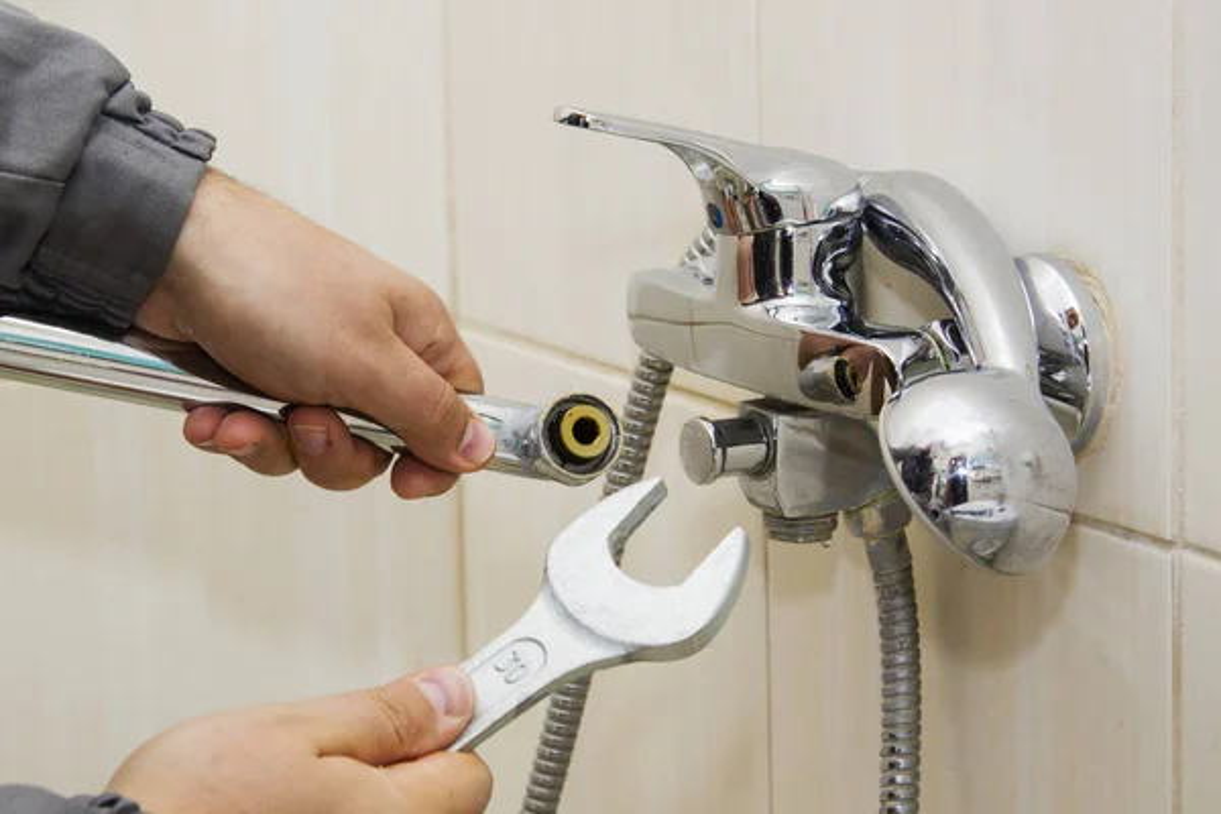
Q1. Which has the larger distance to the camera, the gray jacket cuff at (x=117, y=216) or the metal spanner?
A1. gray jacket cuff

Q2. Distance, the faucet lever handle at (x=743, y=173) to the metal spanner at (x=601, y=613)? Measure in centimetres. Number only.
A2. 15.9

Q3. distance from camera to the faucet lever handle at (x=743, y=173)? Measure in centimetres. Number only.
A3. 82.4

